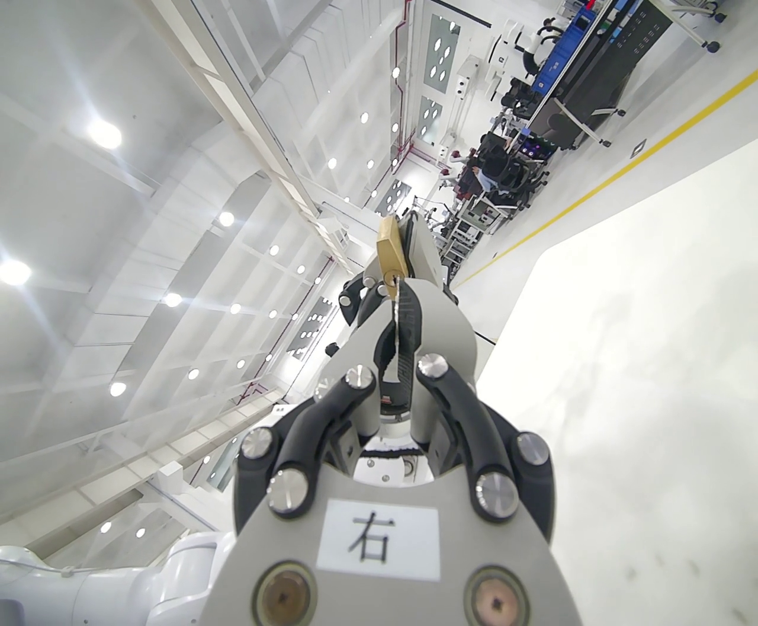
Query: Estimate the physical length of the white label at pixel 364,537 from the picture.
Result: around 2.6 centimeters
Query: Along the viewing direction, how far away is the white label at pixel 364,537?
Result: around 5.9 centimeters
